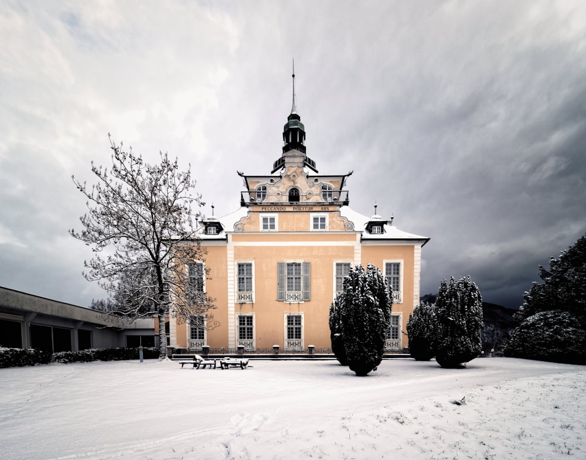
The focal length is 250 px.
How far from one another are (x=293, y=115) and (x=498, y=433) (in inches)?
1389

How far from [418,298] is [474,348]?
27.3ft

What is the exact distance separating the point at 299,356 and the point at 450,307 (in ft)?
38.7

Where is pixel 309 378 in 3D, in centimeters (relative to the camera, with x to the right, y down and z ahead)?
(78, 689, 1152)

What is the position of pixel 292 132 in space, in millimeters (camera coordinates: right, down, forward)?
(-117, -12987, 33062)

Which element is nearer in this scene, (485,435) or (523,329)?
(485,435)

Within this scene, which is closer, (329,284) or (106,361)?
(106,361)

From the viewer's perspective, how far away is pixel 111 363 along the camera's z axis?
15.8 meters

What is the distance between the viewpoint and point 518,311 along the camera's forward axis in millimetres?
18266

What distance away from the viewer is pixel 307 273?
22516 mm

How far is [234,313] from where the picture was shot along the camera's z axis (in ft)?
71.8

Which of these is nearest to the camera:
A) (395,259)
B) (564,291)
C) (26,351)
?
(26,351)

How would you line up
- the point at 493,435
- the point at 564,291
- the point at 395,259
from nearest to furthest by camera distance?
the point at 493,435 → the point at 564,291 → the point at 395,259

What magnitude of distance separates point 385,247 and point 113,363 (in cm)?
2222

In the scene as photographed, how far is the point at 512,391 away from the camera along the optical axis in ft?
26.8

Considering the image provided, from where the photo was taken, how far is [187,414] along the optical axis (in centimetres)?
670

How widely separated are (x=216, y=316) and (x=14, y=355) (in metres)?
11.8

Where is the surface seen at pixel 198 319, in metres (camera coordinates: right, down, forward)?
(-7.20, 6.82, 18.84)

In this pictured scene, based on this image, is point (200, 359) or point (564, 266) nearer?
point (200, 359)

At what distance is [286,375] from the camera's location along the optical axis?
1206 centimetres

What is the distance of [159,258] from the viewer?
56.0ft

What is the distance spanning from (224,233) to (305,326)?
1111cm

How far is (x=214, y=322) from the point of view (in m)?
21.1
